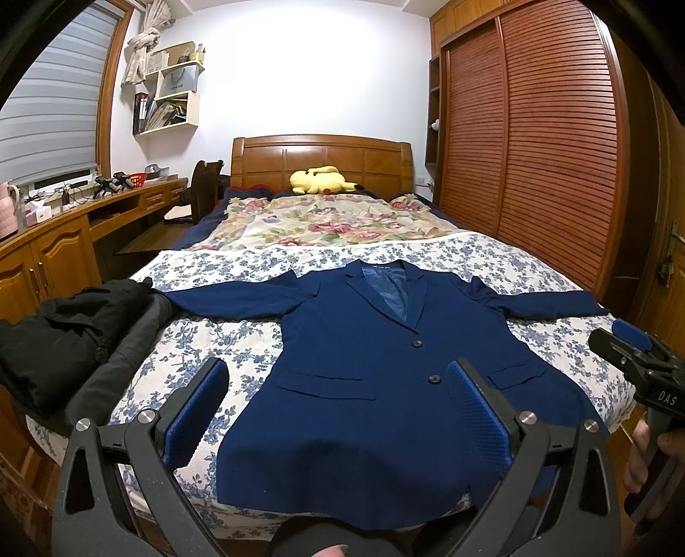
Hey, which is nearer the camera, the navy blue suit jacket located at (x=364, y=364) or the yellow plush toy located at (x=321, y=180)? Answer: The navy blue suit jacket is nearer the lens.
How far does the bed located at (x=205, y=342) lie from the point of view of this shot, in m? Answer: 0.425 meters or so.
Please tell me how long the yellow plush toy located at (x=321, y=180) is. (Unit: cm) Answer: 39.4 centimeters, roughly.
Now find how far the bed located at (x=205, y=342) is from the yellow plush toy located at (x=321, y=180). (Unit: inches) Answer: Just about 59.8 inches.
